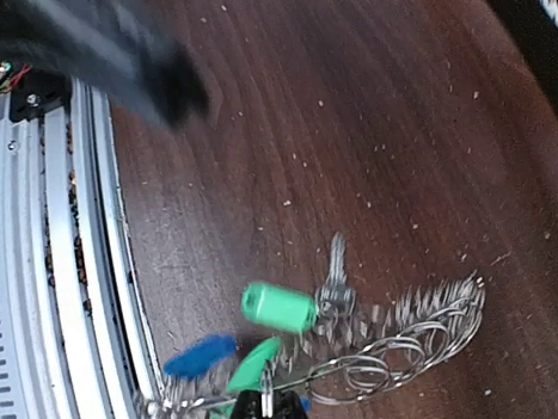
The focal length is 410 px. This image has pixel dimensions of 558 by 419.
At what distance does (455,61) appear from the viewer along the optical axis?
11.74 inches

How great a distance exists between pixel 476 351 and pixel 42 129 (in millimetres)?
388

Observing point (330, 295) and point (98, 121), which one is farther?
point (98, 121)

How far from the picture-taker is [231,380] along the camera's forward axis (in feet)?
0.78

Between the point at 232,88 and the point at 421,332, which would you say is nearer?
the point at 421,332

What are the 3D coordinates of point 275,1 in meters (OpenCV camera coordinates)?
(-0.002, -0.189, 0.337)

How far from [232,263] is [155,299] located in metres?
0.06

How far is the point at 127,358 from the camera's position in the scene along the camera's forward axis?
0.25 meters

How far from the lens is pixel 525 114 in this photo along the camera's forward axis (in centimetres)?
27.8

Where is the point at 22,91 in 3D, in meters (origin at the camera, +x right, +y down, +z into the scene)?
(-0.249, -0.113, 0.327)

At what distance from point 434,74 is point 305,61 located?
105 mm

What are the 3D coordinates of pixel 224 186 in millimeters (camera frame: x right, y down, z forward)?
(-39, -16, 284)

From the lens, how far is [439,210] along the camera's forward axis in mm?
262

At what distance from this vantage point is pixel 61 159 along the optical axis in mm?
307

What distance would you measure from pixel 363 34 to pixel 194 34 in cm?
14.9

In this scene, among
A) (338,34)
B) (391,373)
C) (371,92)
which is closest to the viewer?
(391,373)

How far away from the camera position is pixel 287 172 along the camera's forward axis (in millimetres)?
282

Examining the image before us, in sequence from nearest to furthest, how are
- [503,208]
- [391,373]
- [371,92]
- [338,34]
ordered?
1. [391,373]
2. [503,208]
3. [371,92]
4. [338,34]

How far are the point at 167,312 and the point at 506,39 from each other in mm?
356

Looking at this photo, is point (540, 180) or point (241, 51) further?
point (241, 51)

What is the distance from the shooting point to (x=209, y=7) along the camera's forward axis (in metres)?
0.34

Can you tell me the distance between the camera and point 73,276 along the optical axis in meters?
0.27

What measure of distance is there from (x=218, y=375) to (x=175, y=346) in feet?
0.12
